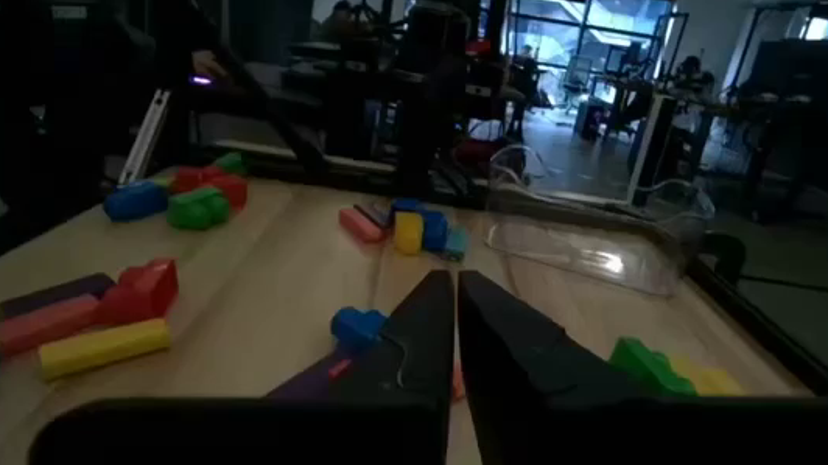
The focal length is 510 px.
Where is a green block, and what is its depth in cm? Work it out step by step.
Pixel: (201, 206)
Edges: (168, 219), (226, 202)
Size in the image = √((226 - 168)² + (219 - 202)²) = 60 px
Real size ≈ 6.4 cm
Distance from the camera = focal length · real size / size in the image = 510 · 6.4 / 60 = 54.4 cm
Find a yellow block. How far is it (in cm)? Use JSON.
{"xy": [94, 350], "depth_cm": 33.0}
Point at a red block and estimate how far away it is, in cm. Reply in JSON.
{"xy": [366, 232], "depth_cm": 59.4}
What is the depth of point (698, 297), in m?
0.584
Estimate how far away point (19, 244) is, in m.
0.473
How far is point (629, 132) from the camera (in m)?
4.833
